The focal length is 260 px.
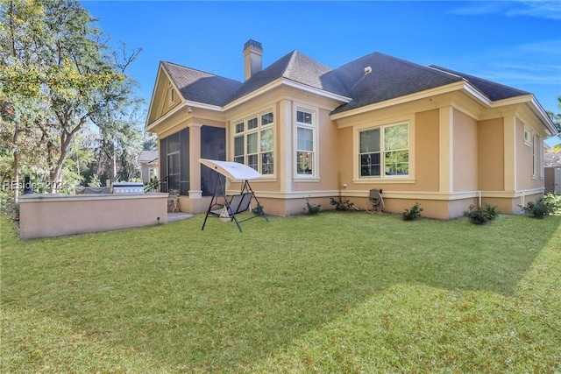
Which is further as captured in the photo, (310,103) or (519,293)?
(310,103)

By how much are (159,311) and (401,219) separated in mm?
6289

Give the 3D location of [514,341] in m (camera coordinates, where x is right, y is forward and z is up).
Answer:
(1.69, 1.88, -1.11)

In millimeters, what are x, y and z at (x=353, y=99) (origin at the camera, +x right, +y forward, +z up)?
(2522, 8977, 3020)

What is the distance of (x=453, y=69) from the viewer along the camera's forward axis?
9805 millimetres

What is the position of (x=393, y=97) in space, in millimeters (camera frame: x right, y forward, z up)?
(3185, 7367, 2528)

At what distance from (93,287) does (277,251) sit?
246cm

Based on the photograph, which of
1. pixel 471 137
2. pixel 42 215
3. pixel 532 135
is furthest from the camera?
pixel 532 135

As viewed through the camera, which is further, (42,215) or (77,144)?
(77,144)

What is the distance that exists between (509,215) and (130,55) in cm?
1854

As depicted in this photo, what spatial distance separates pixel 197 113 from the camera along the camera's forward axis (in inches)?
394

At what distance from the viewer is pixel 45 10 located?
11.8 m

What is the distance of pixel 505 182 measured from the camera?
7.79m

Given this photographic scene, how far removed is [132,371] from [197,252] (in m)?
2.73

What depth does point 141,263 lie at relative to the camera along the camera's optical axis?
12.6ft

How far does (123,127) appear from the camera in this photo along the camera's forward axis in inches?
612

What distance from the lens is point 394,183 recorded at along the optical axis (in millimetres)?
7832

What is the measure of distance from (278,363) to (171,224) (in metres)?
6.27

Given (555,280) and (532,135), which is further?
(532,135)

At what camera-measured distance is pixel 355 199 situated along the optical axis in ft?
29.0

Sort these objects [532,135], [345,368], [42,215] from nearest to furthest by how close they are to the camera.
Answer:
[345,368]
[42,215]
[532,135]

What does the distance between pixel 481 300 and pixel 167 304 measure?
118 inches

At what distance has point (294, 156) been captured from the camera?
8156 millimetres
